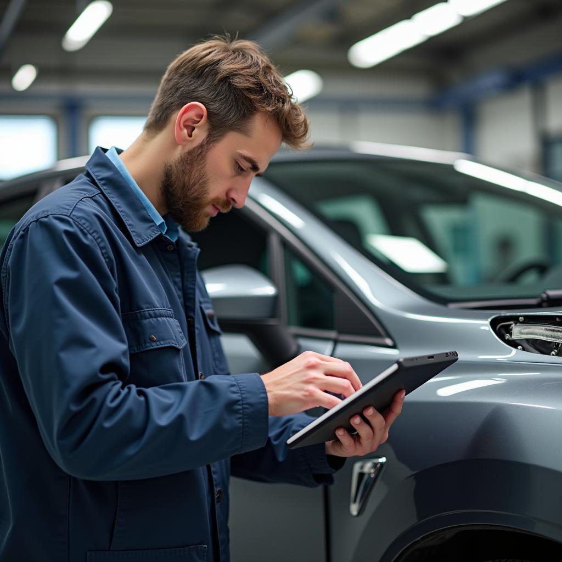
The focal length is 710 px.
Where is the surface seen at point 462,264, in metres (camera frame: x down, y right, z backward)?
(-0.25, 2.71, -10.60)

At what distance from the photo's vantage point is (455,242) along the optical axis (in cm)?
1063

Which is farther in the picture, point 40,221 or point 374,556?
point 374,556

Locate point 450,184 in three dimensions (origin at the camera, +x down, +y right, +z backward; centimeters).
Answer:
(-34, 60, -251)

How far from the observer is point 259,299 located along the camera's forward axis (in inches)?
62.8

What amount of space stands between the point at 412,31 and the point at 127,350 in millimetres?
7669

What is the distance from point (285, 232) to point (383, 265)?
256mm

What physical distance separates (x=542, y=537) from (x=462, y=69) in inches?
436

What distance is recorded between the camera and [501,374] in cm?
131

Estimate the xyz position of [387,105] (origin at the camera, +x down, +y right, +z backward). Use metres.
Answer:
(-2.77, 1.69, -11.26)

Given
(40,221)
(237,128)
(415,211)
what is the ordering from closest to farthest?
(40,221), (237,128), (415,211)

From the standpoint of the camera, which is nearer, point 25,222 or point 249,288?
point 25,222

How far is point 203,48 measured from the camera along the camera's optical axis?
1366mm

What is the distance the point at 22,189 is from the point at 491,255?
9.27 metres

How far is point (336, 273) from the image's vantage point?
64.5 inches

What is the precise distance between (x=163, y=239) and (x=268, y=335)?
0.50 metres

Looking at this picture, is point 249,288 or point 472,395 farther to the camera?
point 249,288

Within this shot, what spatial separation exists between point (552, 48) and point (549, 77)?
38cm

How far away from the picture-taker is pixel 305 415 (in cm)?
150

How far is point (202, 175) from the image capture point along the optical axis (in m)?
1.27

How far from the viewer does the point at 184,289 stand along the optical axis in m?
1.32

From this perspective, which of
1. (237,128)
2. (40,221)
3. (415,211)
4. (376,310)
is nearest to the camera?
(40,221)

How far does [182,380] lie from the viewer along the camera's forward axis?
3.85ft
